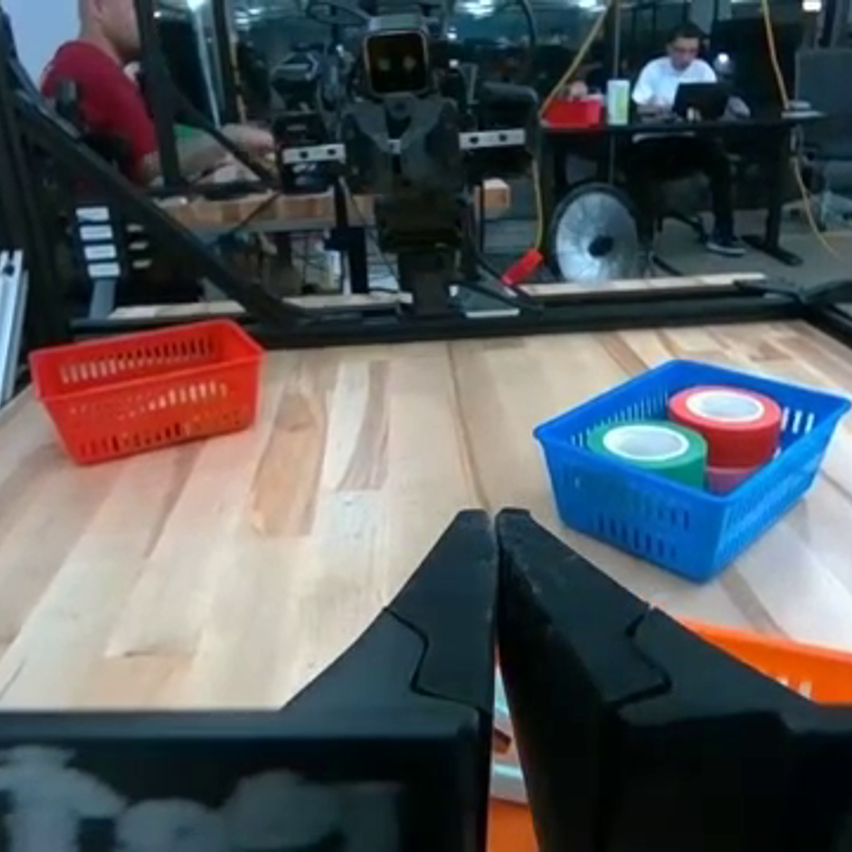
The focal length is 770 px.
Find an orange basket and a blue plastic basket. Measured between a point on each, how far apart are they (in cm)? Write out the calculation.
Orange basket: pixel (140, 391), depth ≈ 52.2 cm
Blue plastic basket: pixel (687, 528), depth ≈ 36.7 cm
Difference across the image ≈ 32.8 cm
Depth difference = 52.2 − 36.7 = 15.5 cm
Distance = √(difference across the image² + depth difference²) = √(32.8² + 15.5²) = 36.3 cm
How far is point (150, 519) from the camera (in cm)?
45.8
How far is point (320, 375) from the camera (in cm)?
67.2
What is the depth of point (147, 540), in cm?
43.6
